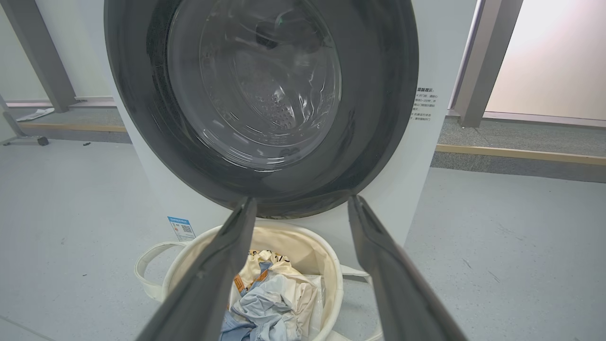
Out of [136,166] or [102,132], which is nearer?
[136,166]

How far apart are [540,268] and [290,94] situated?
0.831 m

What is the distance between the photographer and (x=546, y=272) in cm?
60.8

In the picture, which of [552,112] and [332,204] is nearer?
[332,204]

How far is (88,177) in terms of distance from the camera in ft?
3.659

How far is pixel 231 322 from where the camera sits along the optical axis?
37.1 centimetres

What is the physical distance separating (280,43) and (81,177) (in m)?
1.303

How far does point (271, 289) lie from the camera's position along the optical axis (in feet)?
1.361

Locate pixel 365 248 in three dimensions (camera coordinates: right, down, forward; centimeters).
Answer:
(2.3, 2.8, 8.2)

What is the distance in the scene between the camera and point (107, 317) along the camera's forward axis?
54.1cm

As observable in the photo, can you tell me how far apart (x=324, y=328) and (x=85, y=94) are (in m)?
2.248

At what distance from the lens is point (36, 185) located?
106.6cm

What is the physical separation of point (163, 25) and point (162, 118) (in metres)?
0.157

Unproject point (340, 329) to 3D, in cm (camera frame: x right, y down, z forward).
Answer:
(8.9, 35.1, 50.8)

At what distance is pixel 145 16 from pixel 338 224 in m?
0.503

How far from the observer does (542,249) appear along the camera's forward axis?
0.673m

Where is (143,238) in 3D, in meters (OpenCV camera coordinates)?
(-0.516, 0.225, 0.763)

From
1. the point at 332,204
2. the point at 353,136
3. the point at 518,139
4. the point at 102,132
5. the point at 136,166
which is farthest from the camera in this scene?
the point at 102,132

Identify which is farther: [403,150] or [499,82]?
[499,82]

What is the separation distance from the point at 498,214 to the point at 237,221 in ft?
3.407

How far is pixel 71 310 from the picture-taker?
553 mm

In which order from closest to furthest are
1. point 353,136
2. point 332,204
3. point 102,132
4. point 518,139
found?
point 353,136 < point 332,204 < point 518,139 < point 102,132

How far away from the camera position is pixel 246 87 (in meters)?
0.431
